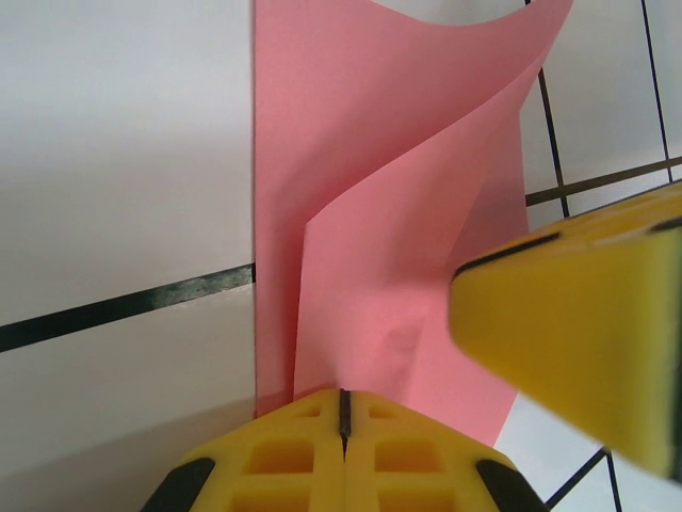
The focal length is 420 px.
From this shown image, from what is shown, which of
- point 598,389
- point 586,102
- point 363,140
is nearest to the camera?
point 598,389

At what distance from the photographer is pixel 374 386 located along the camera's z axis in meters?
0.102

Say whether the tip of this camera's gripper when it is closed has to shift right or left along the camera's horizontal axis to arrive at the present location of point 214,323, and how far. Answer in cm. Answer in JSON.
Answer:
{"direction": "left", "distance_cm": 2.6}

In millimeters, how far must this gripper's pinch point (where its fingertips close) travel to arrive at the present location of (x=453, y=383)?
39

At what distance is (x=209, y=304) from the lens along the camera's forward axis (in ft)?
0.273

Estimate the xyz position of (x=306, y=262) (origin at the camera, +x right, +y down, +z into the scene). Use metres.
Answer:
(-0.007, 0.001, 0.094)

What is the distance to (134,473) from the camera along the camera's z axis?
0.075 meters

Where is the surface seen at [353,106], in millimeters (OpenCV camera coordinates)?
(4, -38, 105)

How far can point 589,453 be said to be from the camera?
0.509 feet

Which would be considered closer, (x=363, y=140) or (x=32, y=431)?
(x=32, y=431)

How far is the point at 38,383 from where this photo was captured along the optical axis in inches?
2.67

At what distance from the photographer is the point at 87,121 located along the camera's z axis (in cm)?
7.3

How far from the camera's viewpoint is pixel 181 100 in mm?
82

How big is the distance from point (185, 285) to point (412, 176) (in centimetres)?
6.5

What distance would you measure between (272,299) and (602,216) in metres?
0.072

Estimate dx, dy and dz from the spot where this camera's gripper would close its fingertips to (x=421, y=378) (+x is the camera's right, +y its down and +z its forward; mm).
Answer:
(20, -3, 17)

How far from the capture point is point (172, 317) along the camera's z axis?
3.12 inches

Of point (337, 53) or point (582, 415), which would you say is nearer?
point (582, 415)

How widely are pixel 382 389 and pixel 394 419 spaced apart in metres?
0.027

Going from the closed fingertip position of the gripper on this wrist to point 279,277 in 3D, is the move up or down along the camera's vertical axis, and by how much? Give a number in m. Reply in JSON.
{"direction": "up", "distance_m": 0.030}

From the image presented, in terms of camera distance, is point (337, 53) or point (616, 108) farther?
point (616, 108)

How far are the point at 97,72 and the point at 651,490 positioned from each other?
9.60 inches

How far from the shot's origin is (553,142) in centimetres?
15.3

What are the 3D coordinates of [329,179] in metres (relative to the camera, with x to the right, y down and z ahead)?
(-0.002, -0.019, 0.100)

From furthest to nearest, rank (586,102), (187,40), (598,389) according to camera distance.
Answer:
(586,102), (187,40), (598,389)

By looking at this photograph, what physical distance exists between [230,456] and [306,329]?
33mm

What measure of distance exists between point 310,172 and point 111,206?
4.2 cm
